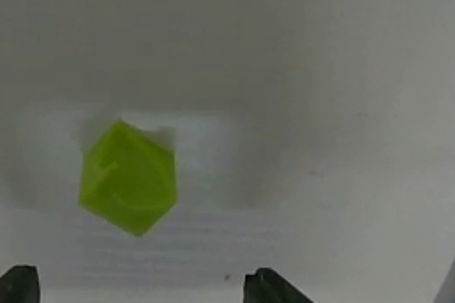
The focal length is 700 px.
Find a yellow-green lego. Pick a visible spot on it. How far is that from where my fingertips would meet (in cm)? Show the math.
Where the fingertips would meet: pixel (139, 278), depth ~ 14.9 cm
Yellow-green lego: pixel (127, 177), depth ~ 14.0 cm
Forward = object depth - fingertip depth = 14.0 - 14.9 = -0.9 cm
Right of the fingertips ~ -0.2 cm
Down from the fingertips ~ -2.2 cm
Straight-line distance = sqrt(forward**2 + right**2 + down**2) = sqrt((-0.9)**2 + (-0.2)**2 + (-2.2)**2) = 2.4 cm
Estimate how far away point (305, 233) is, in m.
0.17
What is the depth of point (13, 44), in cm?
13.5
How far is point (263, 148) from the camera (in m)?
0.15
